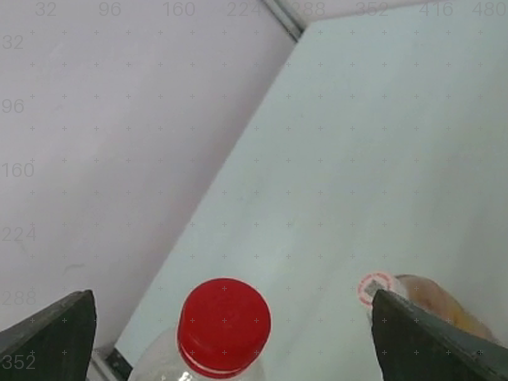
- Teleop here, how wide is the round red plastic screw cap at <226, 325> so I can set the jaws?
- 2.9cm.
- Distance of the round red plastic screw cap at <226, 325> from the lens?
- 16.1cm.
